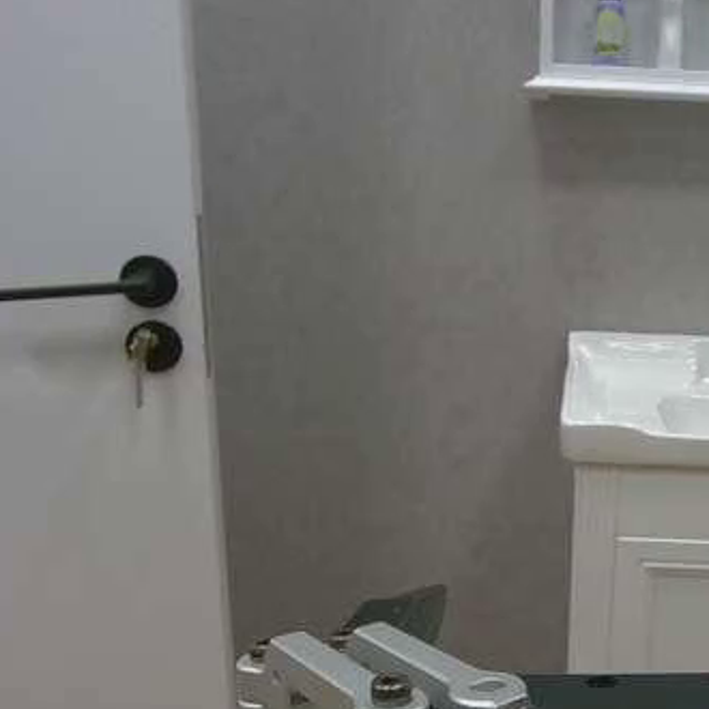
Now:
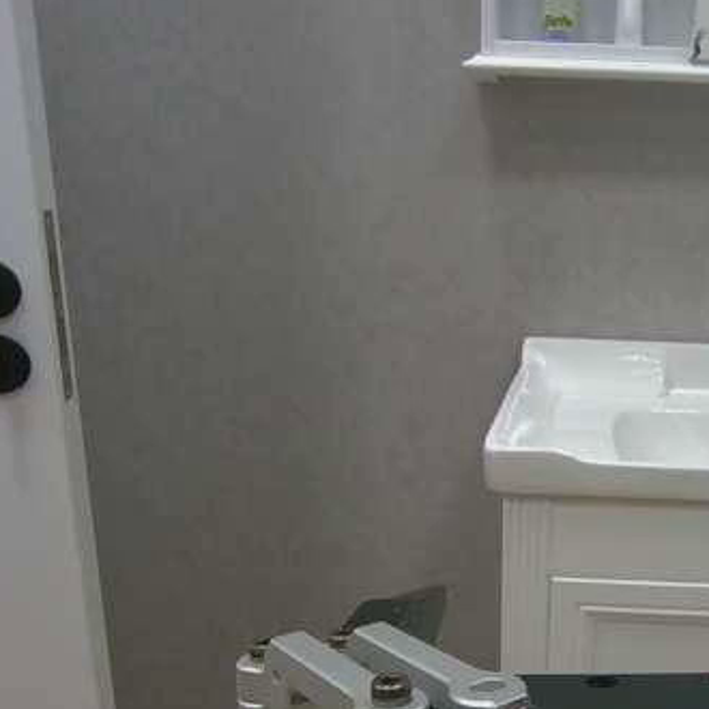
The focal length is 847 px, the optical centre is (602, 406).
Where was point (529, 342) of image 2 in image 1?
[574, 336]
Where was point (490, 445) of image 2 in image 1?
[565, 419]
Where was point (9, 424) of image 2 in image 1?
[163, 400]
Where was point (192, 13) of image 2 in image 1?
[272, 36]
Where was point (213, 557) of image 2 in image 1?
[277, 534]
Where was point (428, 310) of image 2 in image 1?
[482, 306]
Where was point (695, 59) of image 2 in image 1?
out of view
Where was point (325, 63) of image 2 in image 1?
[393, 81]
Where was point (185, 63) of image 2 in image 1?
[265, 80]
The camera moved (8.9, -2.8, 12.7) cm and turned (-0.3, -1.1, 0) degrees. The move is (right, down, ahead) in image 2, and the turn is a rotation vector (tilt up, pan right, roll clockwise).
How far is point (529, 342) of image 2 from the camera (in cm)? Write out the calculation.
Same point in image 1: (574, 336)
Lens distortion: small
With the camera's turn undone = (574, 336) rotated by (0.3, 1.1, 0) degrees = (590, 332)
Parallax in x = 590 - 529 = 61 px
Pixels from centre = 590 - 602 = -12 px
Depth = (focal length * move right - pixels from centre * move ahead) / parallax = (847 * 8.9 - (-12) * 12.7) / 61 = (7538.3 - (-152.4)) / 61 = 7690.7 / 61 = 126.1 cm
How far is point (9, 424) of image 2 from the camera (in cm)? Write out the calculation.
Same point in image 1: (163, 400)
Lens distortion: too large to triangulate
Estimated depth ~ 72.9 cm
